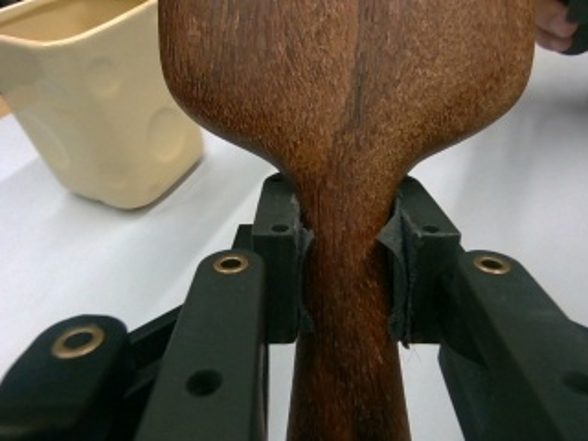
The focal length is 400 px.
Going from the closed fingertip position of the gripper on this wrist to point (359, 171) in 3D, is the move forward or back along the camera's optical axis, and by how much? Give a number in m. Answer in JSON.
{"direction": "back", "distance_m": 0.023}

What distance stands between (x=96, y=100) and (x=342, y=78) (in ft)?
0.515

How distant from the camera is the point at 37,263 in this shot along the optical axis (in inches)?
9.26

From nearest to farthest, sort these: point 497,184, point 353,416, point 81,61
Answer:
point 353,416 < point 81,61 < point 497,184

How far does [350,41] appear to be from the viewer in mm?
88

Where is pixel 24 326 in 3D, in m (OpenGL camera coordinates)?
(-0.136, -0.054, -0.206)

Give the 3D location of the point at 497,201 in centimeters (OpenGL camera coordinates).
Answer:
(12.6, 1.2, -24.1)

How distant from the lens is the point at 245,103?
0.091 meters

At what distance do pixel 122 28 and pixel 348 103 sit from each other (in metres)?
0.161

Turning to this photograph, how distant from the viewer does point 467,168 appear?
0.264m

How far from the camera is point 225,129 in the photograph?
0.309 ft

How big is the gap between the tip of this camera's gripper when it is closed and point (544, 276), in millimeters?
147

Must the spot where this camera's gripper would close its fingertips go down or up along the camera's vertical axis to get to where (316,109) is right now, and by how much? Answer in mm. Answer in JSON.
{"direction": "up", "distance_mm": 32}

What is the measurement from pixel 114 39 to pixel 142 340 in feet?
0.579

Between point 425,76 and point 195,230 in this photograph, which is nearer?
point 425,76

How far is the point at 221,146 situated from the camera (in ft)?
0.999

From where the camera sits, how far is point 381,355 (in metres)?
0.083

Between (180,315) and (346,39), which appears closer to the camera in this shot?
(180,315)

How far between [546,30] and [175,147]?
254 millimetres

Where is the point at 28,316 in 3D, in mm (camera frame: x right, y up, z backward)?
(-137, -50, -209)

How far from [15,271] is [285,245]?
22.3 cm

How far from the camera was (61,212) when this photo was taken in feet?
0.873

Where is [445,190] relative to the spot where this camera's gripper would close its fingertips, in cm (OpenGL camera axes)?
(8.2, 2.6, -13.8)

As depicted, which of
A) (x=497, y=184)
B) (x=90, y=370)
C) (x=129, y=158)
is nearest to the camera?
(x=90, y=370)

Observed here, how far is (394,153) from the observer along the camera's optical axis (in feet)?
0.293

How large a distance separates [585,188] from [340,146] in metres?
0.231

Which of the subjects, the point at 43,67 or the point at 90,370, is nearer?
the point at 90,370
